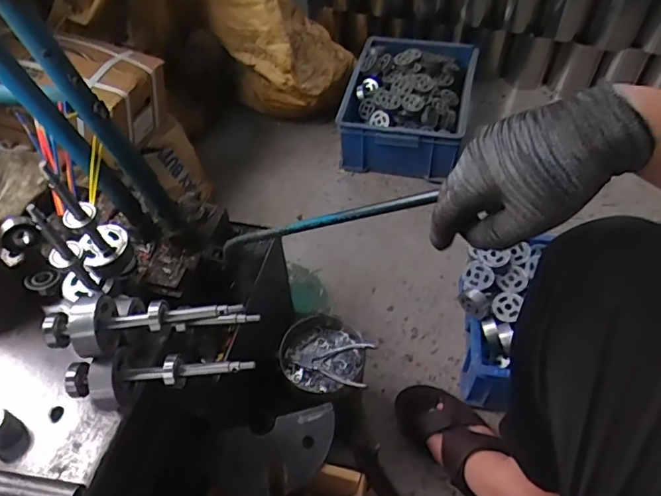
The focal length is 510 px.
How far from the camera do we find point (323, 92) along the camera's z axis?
133.8 centimetres

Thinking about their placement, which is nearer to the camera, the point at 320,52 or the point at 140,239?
the point at 140,239

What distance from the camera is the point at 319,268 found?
43.94 inches

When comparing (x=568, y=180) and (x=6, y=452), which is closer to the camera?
(x=568, y=180)

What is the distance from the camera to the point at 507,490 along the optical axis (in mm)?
715

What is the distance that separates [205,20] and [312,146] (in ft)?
1.301

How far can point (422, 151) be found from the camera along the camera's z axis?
3.999 ft

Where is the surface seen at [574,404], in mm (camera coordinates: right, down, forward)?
(229, 147, 479)

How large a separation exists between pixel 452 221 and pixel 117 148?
37.4cm

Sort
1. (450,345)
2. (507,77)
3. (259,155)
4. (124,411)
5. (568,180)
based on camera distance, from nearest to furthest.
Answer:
1. (568,180)
2. (124,411)
3. (450,345)
4. (259,155)
5. (507,77)

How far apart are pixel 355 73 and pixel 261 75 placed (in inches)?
10.34

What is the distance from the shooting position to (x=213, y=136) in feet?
4.315

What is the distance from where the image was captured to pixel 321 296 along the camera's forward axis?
1087 millimetres

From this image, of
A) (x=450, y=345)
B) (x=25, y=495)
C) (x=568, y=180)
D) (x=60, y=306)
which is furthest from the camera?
(x=450, y=345)

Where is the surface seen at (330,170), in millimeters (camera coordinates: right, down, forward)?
(0, -203, 1337)

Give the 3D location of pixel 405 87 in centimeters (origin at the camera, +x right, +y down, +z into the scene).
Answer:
(18.9, -40.5, 128.3)

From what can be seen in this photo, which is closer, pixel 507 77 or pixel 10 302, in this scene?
pixel 10 302

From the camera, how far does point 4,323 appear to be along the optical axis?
508mm

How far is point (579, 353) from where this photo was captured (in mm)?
471

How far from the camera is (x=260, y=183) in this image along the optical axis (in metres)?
1.277

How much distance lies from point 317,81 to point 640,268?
103.5 centimetres

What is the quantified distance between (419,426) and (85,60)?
916 mm

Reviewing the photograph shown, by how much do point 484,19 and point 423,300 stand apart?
934 millimetres
